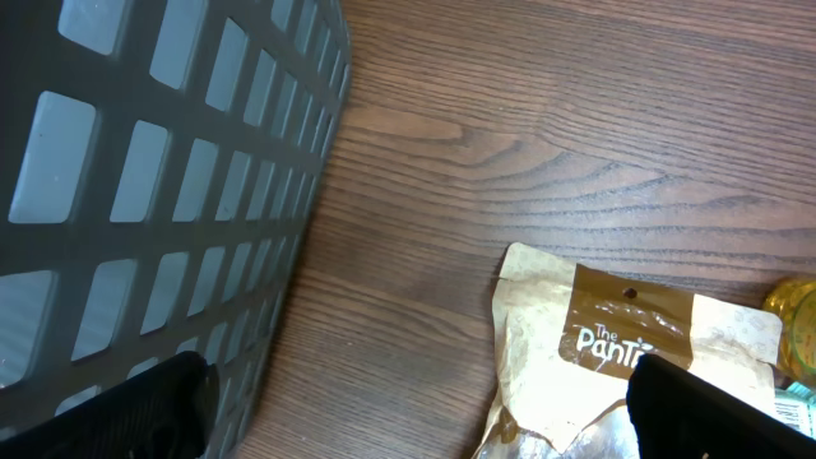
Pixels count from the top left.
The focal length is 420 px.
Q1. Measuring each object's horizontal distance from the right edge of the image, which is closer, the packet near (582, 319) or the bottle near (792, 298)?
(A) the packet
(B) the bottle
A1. (B)

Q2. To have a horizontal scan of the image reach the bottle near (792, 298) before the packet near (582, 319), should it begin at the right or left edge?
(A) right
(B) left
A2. (A)

